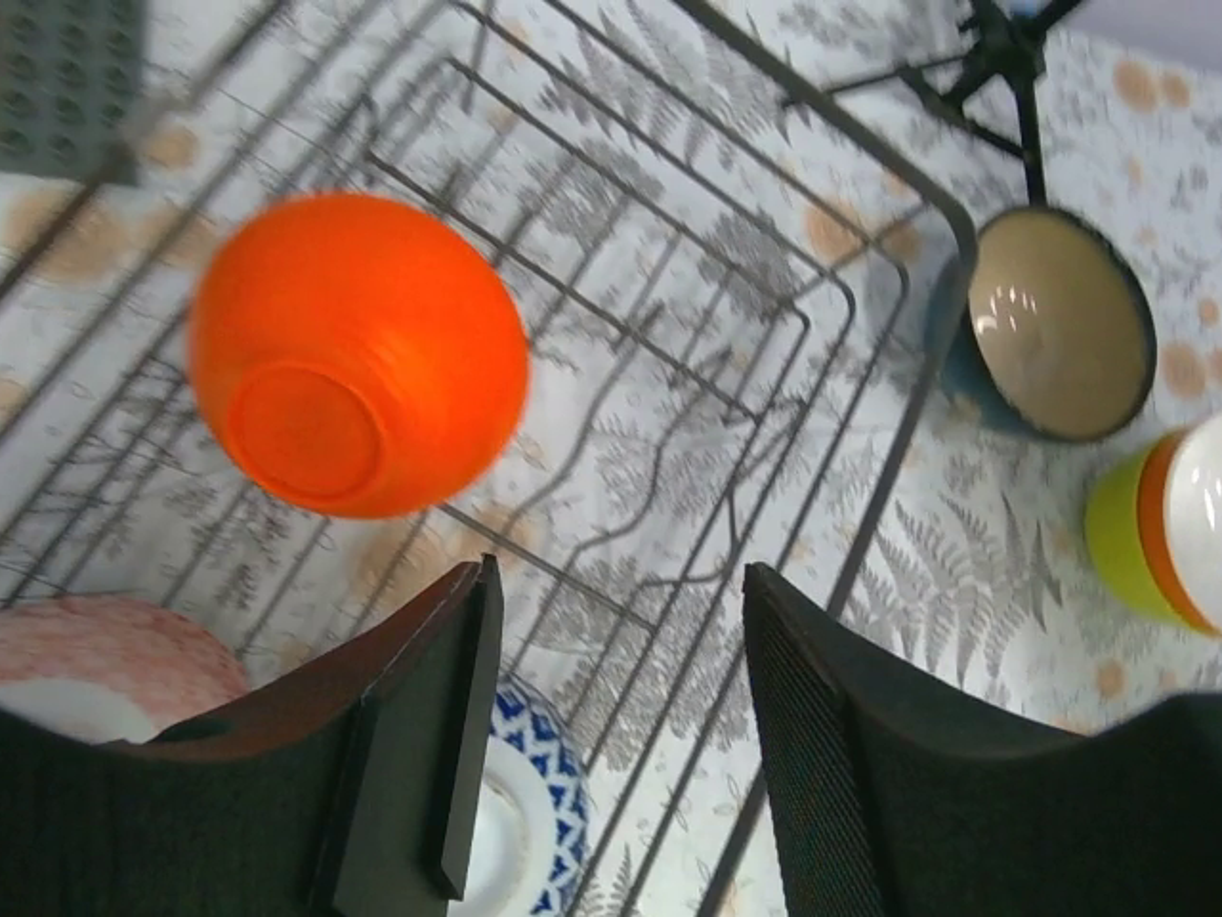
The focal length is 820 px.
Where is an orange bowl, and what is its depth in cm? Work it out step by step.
Pixel: (358, 367)
Edges: (189, 355), (527, 355)
Size in the image = 527 - 189 = 338 px
Real size ≈ 10.1 cm
Depth = focal length * real size / size in the image = 820 * 10.1 / 338 = 24.5 cm
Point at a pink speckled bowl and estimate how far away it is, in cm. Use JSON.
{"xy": [104, 667], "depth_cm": 23.9}
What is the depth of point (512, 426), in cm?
28.3
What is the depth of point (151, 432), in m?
0.314
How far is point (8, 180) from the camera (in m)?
0.312
